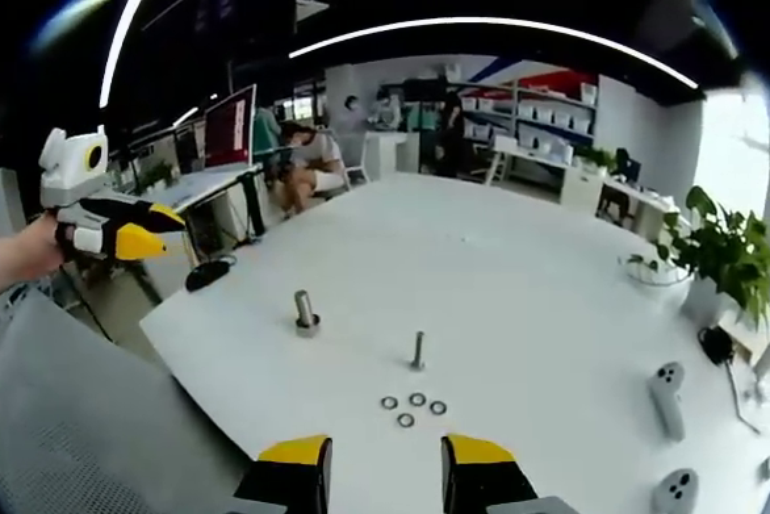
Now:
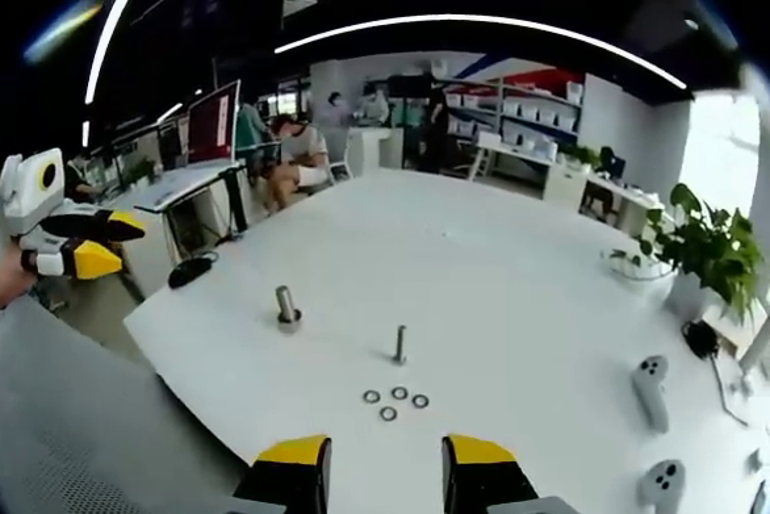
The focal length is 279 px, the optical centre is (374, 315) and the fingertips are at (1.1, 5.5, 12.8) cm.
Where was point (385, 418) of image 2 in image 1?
[402, 424]
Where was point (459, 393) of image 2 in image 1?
[476, 399]
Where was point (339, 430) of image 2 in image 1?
[353, 436]
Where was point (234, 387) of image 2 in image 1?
[251, 390]
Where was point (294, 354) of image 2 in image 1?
[312, 359]
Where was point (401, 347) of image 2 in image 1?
[419, 353]
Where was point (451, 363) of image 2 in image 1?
[469, 370]
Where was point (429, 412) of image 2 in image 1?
[446, 418]
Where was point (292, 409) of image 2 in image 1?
[308, 414]
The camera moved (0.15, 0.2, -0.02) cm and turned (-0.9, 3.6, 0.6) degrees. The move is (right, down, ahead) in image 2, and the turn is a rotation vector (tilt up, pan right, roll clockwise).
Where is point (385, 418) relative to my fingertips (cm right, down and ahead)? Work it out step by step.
Same point in image 1: (402, 424)
Lens distortion: small
Without the rotation = (402, 424) rotated by (0.9, -3.6, -0.6) degrees = (385, 418)
Disparity in x = 385 - 385 = 0 px, too small to triangulate
Depth by eye ≈ 28.3 cm
Right of the camera ≈ 1.2 cm
Down from the camera ≈ 11.0 cm
Offset = (right, down, depth) - fingertips = (1.2, 11.0, 28.3) - (1.1, 5.5, 12.8) = (0.1, 5.5, 15.5) cm
Is that point where the fingertips would close? no
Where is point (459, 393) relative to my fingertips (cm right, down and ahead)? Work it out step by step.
Same point in image 1: (476, 399)
Lens distortion: small
Without the rotation = (476, 399) rotated by (0.9, -3.6, -0.6) degrees = (457, 392)
Disparity in x = 457 - 459 = -2 px, too small to triangulate
Depth by eye ≈ 30.2 cm
Right of the camera ≈ 9.8 cm
Down from the camera ≈ 9.0 cm
Offset = (right, down, depth) - fingertips = (9.8, 9.0, 30.2) - (1.1, 5.5, 12.8) = (8.7, 3.5, 17.4) cm
Is that point where the fingertips would close? no
